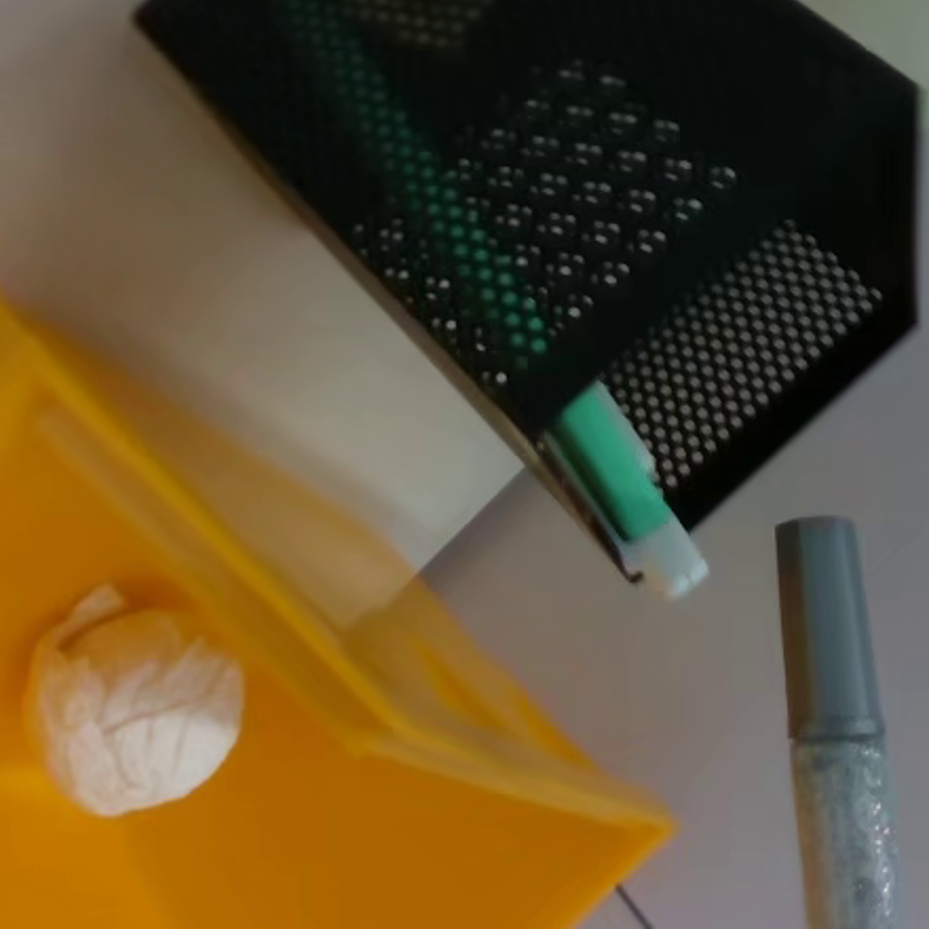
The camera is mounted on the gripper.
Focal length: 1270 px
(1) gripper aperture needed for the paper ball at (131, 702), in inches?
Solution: 2.0 inches
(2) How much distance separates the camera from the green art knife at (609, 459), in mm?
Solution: 216 millimeters
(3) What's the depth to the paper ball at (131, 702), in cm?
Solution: 29.8 centimeters
